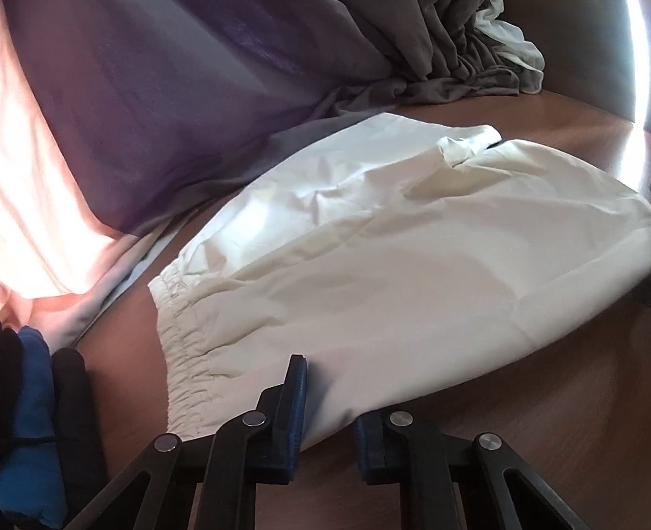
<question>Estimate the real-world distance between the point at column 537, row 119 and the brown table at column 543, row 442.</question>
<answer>42.8 cm</answer>
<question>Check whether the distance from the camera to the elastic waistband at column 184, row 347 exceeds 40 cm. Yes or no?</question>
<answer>No</answer>
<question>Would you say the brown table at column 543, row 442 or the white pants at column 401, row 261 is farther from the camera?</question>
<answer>The white pants</answer>
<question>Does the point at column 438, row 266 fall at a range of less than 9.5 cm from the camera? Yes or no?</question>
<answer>No</answer>
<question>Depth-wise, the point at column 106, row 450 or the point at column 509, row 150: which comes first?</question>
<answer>The point at column 106, row 450</answer>
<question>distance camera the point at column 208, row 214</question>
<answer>38.0 cm</answer>
